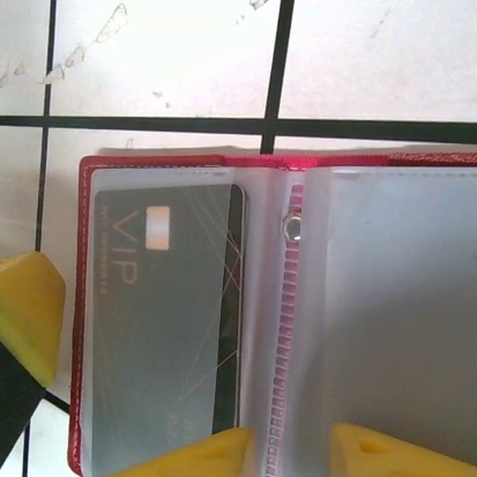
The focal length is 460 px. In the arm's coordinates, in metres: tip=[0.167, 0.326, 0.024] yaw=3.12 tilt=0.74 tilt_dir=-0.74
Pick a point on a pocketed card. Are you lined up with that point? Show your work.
Pocketed card: at (168, 270)
Going straight down, the gripper lands at: (314, 437)
Error right in the image ~ -0.041 m
Error up in the image ~ 0.038 m
Image right, in the arm's axes = (cos(yaw), sin(yaw)) = (cos(3.12), sin(3.12)) = (-1.000, 0.022)
Image up, in the arm's axes = (-sin(yaw), cos(yaw)) = (-0.022, -1.000)
Move = error right * image right + error up * image up = -0.041 * (-1.000, 0.022) + 0.038 * (-0.022, -1.000) = (0.040, -0.039) m
Goal = tip + move = (0.167, 0.326) + (0.040, -0.039) = (0.207, 0.287) m
Distance to move = sqrt(0.040**2 + (-0.039)**2) = 0.056 m
Lined up (within 0.02 m)? 0.056 >= 0.02, so no
